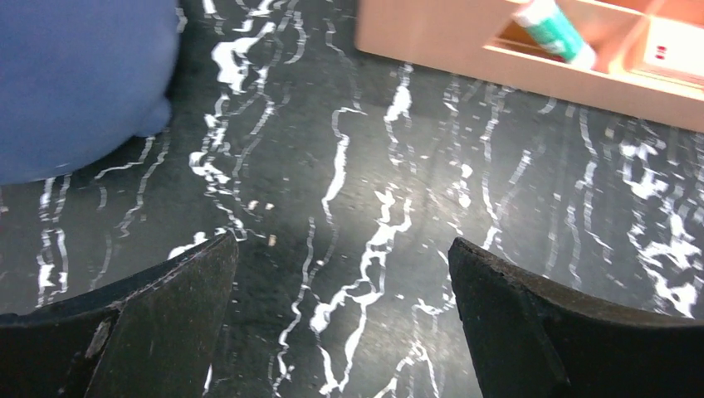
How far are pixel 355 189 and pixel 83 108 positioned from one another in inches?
6.39

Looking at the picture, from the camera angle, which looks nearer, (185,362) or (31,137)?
(185,362)

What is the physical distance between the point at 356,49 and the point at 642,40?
18.6 centimetres

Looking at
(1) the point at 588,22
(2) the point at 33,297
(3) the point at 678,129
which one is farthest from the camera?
(3) the point at 678,129

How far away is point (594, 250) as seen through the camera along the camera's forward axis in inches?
10.17

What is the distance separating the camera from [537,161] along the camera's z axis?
0.261 meters

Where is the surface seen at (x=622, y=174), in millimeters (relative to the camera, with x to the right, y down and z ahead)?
(205, -21, 262)

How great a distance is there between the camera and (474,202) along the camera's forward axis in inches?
10.16

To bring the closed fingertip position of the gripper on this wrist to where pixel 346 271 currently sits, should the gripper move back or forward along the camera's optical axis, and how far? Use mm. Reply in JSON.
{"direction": "forward", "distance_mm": 103}

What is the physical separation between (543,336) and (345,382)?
0.657 ft

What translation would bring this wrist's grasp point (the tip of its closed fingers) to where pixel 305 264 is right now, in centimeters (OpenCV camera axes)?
(-2.6, 2.4, 10.3)

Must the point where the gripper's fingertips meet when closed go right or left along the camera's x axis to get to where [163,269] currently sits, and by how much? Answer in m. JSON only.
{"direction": "left", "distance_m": 0.053}

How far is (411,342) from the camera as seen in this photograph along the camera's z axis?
0.251 meters

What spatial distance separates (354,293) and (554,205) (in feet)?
0.518

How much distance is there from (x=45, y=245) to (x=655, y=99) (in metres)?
0.428

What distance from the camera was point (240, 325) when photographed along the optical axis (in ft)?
0.813

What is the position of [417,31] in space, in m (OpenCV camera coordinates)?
(0.044, -0.106, 0.221)

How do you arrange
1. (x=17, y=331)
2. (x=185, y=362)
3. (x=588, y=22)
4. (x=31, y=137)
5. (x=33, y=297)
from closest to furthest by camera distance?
(x=17, y=331), (x=185, y=362), (x=31, y=137), (x=588, y=22), (x=33, y=297)

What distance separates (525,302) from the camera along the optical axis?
85mm

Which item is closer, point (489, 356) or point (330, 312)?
point (489, 356)

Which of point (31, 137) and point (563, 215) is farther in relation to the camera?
point (563, 215)

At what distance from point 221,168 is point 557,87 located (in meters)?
0.244

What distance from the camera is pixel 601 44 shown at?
230 millimetres

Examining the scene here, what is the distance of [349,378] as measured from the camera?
0.248 metres

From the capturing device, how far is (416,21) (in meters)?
0.210

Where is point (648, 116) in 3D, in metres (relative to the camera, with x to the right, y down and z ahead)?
(0.222, -0.063, 0.260)

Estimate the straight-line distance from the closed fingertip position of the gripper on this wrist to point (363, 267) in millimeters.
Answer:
108
